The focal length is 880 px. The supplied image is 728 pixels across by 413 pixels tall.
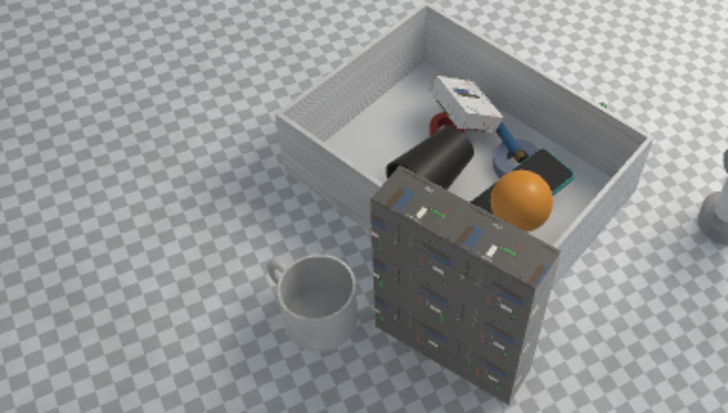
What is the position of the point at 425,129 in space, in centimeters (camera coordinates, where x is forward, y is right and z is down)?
(129.5, 9.1, -11.3)

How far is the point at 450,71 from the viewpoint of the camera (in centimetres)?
134.6

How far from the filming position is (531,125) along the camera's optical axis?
1288 millimetres

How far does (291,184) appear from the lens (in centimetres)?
124.8

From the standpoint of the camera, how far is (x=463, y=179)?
124.0 cm

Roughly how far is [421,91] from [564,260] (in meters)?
0.39

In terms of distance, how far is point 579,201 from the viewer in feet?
3.96

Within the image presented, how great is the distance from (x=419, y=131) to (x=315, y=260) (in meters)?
0.30

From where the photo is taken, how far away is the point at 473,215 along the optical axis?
879mm

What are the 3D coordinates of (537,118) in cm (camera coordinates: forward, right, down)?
(126.6, 25.4, -12.9)

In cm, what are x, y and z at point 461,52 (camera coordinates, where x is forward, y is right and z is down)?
(129.5, 14.4, -23.1)

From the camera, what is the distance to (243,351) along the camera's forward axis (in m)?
1.10

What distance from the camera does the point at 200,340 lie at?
3.661 ft

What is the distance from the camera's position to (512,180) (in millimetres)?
1099
